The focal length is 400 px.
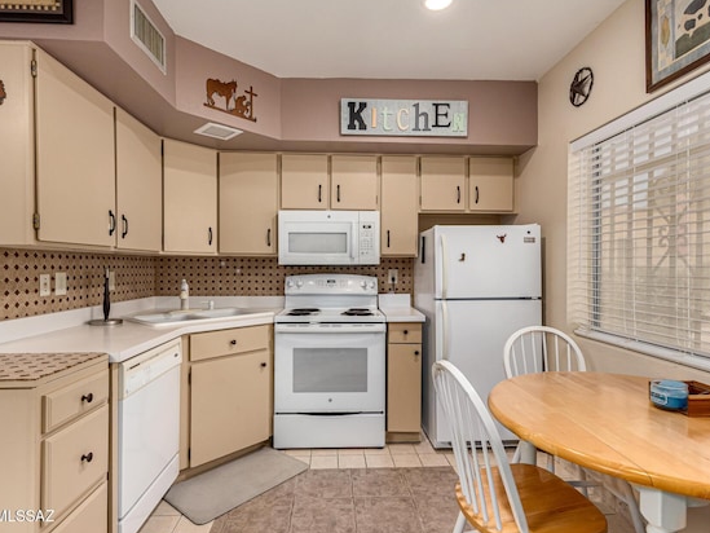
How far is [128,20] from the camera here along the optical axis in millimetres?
1739

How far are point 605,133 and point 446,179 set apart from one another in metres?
1.14

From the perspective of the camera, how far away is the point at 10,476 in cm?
119

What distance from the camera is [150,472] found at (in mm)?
1902

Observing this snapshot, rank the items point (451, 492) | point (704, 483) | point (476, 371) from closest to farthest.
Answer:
point (704, 483) → point (451, 492) → point (476, 371)

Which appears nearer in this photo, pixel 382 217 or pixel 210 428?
pixel 210 428

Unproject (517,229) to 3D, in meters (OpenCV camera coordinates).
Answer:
(1.07, -0.24, 2.61)

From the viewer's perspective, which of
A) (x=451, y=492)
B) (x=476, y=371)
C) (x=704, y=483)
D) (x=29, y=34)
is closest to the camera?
(x=704, y=483)

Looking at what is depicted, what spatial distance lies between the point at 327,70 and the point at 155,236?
1.55 metres

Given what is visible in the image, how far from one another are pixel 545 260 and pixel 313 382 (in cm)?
177

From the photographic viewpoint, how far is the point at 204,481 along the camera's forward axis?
229 centimetres

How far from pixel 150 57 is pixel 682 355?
2.75m

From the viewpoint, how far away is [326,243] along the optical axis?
2961mm

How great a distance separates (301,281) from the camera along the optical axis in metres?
3.18

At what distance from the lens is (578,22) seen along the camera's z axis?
2128 mm

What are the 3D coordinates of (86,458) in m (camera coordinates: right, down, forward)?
(-0.96, 0.68, 1.43)

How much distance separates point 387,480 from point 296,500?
531 millimetres

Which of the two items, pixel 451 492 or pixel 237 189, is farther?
pixel 237 189

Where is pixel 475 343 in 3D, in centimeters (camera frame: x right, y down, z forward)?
(79, 50, 262)

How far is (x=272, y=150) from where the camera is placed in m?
2.98

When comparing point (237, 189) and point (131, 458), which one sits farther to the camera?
point (237, 189)

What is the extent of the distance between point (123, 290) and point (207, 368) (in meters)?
0.90

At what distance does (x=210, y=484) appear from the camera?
227 cm
